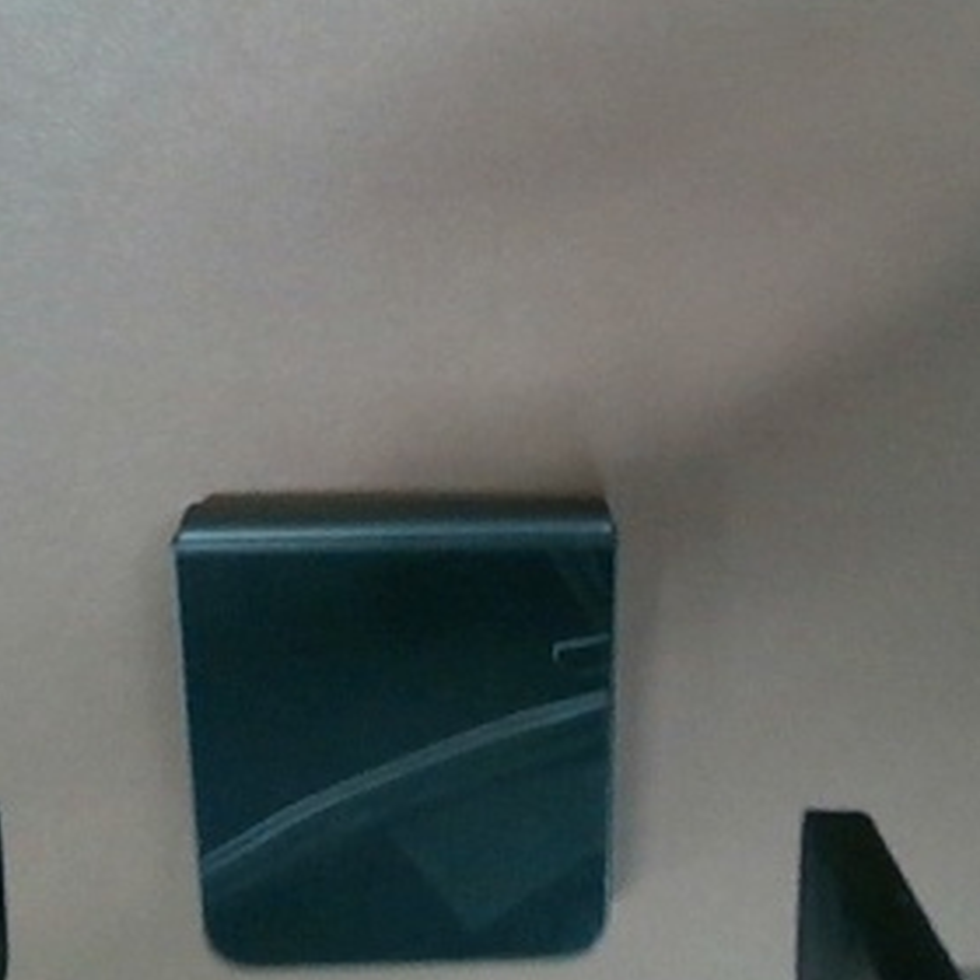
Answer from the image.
Q1. Not the length, the width: how wide is the black phone at pixel column 397, row 726? Answer in a sentence.
A1. In reality, the black phone at pixel column 397, row 726 is 7.0 cm wide.

Q2. What distance is the black phone at pixel column 397, row 726 from the camera at? Answer in a sentence.
A2. The distance between the lens and the black phone at pixel column 397, row 726 is 22.1 cm.

